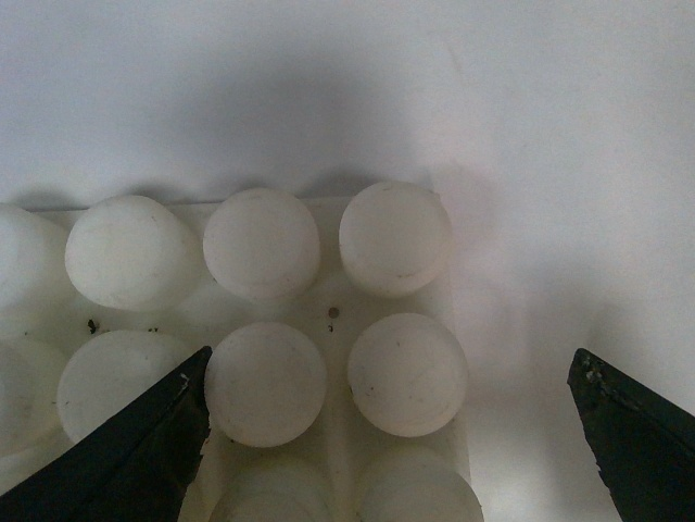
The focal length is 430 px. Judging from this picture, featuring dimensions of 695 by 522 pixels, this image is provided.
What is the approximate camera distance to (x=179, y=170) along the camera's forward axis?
5.02 inches

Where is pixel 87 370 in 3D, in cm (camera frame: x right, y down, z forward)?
(-5.8, 2.3, 9.5)

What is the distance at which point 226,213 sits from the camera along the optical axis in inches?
3.87

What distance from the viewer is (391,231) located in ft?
0.315

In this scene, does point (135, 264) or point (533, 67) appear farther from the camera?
point (533, 67)

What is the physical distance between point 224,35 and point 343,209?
0.237 ft

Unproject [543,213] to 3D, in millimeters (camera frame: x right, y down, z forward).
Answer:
(56, -15, 124)

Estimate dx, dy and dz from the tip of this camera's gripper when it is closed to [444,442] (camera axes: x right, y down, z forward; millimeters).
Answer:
(16, 21, 6)

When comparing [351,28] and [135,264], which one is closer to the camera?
[135,264]

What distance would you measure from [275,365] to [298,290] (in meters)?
0.019

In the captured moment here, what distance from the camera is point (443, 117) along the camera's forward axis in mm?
130

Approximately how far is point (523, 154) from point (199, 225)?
0.095 meters

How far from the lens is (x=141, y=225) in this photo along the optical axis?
10.0 cm

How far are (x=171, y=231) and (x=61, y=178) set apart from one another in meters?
0.052

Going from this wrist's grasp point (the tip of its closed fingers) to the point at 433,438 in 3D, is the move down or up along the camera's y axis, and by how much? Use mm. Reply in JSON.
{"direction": "down", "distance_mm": 20}

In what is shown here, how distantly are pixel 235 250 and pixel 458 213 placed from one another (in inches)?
2.54

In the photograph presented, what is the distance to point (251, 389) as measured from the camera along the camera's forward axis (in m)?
0.090

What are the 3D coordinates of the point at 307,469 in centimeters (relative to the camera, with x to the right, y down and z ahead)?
(-0.9, 4.7, 10.0)

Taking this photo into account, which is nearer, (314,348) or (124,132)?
(314,348)

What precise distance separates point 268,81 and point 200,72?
0.021 meters

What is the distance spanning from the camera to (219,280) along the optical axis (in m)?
0.097

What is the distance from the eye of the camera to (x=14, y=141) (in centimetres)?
12.8

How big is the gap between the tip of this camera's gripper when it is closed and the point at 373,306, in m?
0.016

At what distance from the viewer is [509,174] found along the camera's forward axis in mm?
127

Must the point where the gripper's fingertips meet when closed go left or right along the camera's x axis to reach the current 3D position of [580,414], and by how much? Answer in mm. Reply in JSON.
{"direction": "right", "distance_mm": 44}
